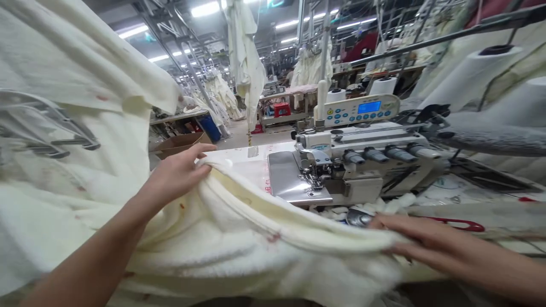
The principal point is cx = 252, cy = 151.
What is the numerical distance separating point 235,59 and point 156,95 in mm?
813

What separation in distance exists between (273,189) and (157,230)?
0.749ft

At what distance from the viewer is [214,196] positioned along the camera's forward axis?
22.0cm

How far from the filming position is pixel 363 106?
271 millimetres

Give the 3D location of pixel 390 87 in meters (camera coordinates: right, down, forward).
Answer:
(0.427, -0.263, 0.412)

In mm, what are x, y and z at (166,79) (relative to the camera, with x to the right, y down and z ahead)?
(-257, -288, 400)

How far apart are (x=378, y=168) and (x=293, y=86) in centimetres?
284.9

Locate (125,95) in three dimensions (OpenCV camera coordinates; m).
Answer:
(-0.341, -0.200, 0.358)

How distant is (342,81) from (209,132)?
3422 millimetres

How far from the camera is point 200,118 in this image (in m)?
2.38

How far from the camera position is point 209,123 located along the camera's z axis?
8.029 feet

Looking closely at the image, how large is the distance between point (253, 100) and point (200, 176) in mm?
1068

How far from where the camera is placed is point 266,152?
25.31 inches

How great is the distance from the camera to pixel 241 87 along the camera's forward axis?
1.07 m

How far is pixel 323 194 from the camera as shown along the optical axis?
0.884 ft

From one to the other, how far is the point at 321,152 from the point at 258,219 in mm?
171

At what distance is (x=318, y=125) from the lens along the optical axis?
0.26 m

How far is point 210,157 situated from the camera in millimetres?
677
